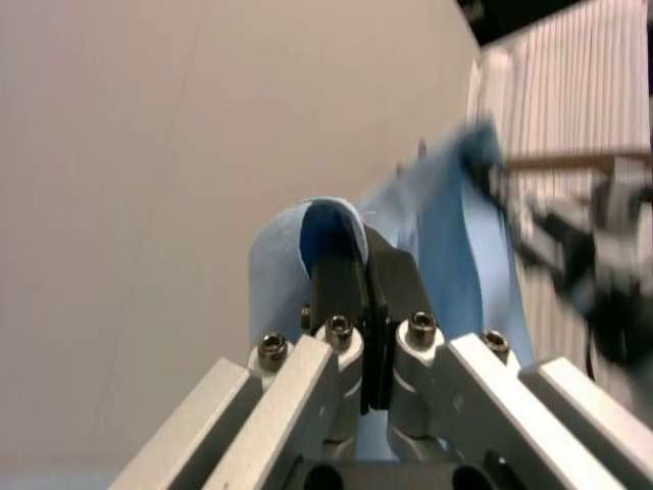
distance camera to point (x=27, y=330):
45.2 cm.
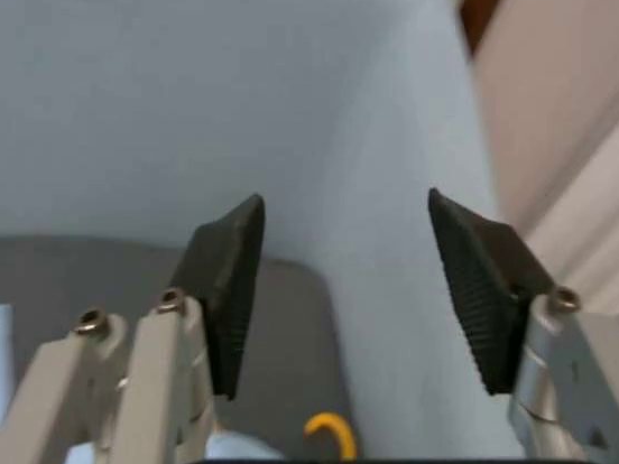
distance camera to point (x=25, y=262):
48.1 cm.
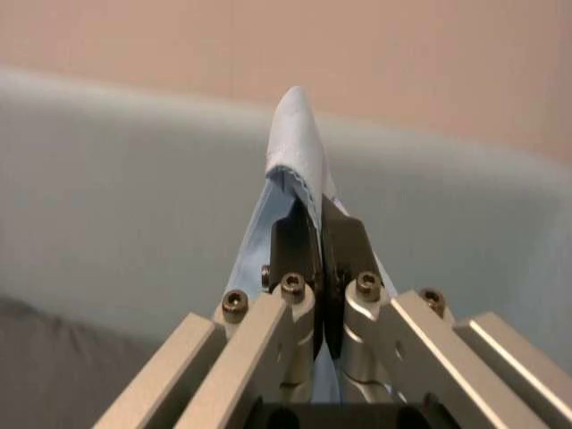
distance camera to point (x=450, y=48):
47.4 cm.
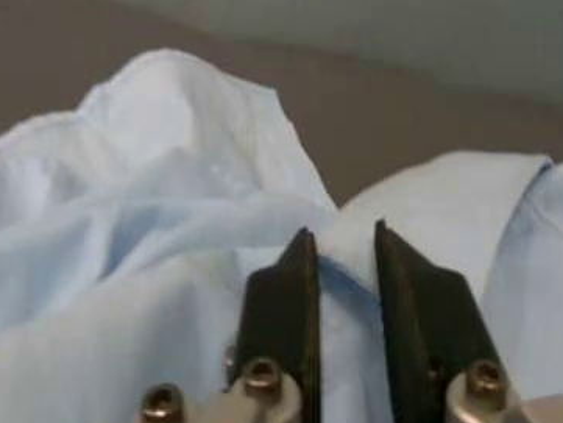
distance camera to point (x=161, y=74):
30.3 cm.
